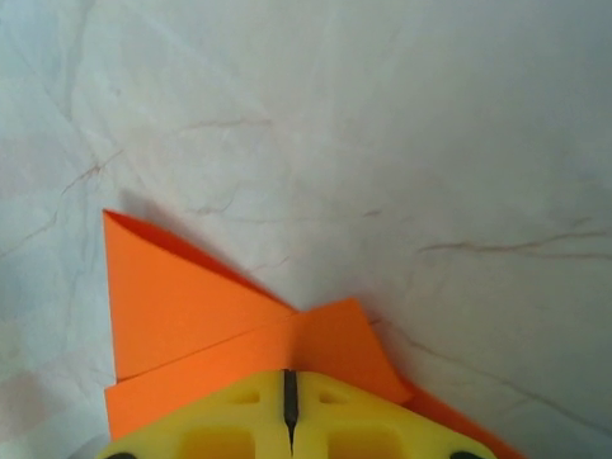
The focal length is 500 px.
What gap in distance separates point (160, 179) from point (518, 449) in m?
0.082

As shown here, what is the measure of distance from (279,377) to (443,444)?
3.0cm

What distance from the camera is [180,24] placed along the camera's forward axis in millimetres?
89

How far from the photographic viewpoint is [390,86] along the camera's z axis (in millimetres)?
67

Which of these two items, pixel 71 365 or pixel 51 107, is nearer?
pixel 51 107

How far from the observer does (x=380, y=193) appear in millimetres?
72

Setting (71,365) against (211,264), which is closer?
(211,264)

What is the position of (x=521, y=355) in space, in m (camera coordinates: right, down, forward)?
(0.028, 0.016, 0.066)

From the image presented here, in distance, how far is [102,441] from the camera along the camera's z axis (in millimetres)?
173

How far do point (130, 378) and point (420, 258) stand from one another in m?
0.088

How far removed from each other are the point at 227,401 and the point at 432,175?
4.6cm

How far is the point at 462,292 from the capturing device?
69 millimetres

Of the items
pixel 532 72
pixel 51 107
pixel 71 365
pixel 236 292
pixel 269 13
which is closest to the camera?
pixel 532 72

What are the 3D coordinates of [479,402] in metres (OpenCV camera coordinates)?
(0.024, 0.024, 0.072)

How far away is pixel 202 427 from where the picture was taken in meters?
0.071

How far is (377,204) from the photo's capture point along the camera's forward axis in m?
0.073

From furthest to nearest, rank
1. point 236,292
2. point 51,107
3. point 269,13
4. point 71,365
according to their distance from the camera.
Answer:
point 71,365 → point 51,107 → point 236,292 → point 269,13

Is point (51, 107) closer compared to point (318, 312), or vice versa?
point (318, 312)

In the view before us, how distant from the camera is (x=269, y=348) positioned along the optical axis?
9.4cm

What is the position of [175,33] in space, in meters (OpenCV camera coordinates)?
(-0.024, -0.037, 0.091)

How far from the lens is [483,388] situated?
7.1 cm

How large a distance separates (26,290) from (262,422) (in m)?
0.149

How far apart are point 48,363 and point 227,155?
144 millimetres
